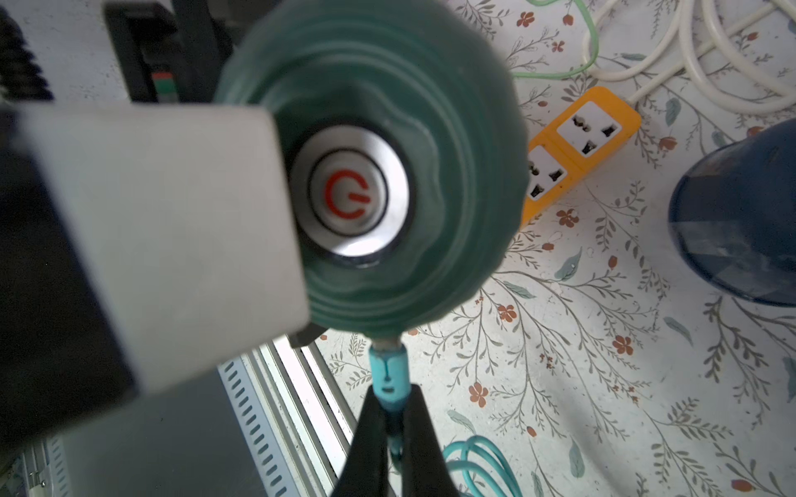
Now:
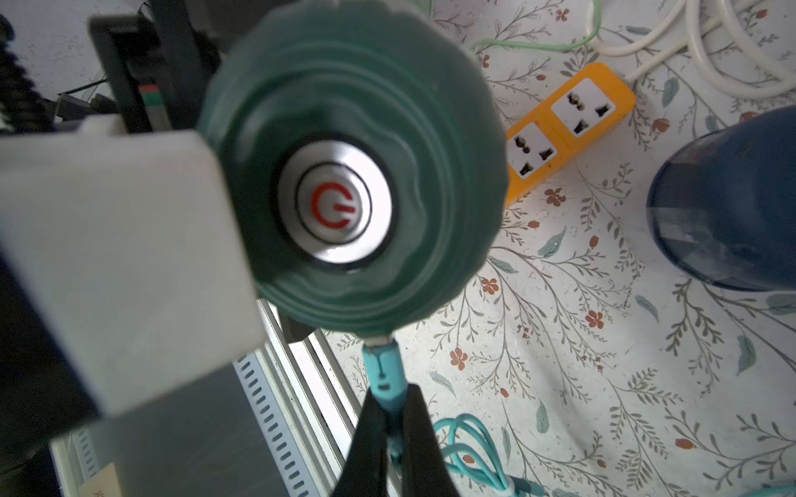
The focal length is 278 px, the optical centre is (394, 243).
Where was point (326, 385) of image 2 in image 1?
[335, 429]
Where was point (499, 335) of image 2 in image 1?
[521, 366]
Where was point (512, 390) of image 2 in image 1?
[539, 428]
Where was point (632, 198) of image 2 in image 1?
[647, 216]
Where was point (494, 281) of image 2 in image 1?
[511, 307]
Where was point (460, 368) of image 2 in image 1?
[481, 405]
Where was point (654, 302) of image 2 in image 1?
[685, 324]
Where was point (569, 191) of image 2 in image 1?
[581, 212]
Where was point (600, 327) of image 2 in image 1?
[629, 353]
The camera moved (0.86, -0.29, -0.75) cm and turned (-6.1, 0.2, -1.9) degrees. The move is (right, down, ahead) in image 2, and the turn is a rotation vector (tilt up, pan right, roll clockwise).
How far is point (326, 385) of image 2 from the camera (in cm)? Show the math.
Same point in image 1: (335, 429)
Lens distortion: small, but non-square pixels can throw off triangulation
Depth ~ 31.9 cm
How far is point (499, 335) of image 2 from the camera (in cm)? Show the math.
Same point in image 1: (521, 366)
Lens distortion: small
With the camera's turn undone = (521, 366) rotated by (6.1, -0.2, 1.9) degrees = (511, 336)
Disparity in x = 511 - 499 = 12 px
Pixels from centre = 511 - 394 = 117 px
Depth = (focal length * move right - pixels from centre * move ahead) / disparity = (278 * 0.86 - 117 * (-0.75)) / 12 = (239.08 - (-87.75)) / 12 = 326.83 / 12 = 27.2 cm
